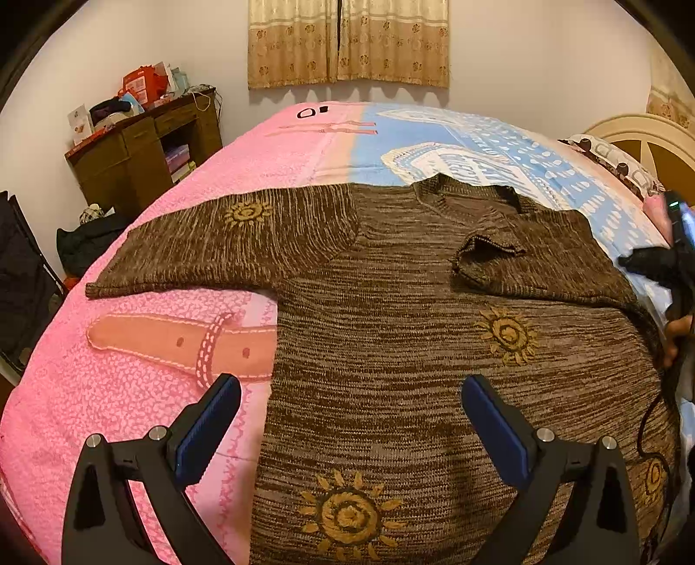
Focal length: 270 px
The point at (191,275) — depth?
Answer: 7.3 inches
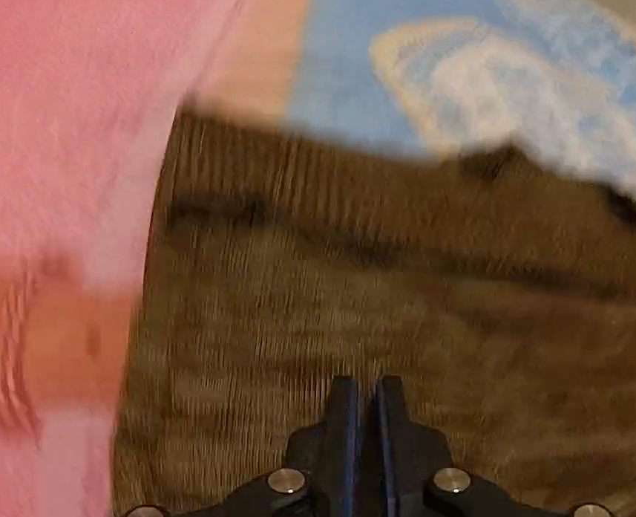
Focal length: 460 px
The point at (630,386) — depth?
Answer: 6.1 inches
